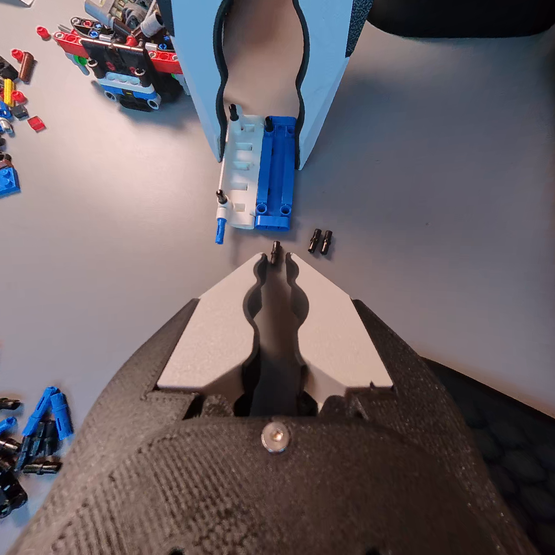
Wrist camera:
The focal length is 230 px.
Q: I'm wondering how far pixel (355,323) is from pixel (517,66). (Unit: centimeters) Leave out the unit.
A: 29.0
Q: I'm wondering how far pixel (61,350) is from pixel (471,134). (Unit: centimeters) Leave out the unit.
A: 32.4
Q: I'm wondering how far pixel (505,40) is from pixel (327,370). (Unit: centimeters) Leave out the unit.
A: 33.2
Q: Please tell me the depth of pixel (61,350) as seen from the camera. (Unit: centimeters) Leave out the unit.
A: 13.9
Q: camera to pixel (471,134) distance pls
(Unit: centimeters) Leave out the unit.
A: 18.3
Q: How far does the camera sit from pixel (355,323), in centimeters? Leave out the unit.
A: 8.4
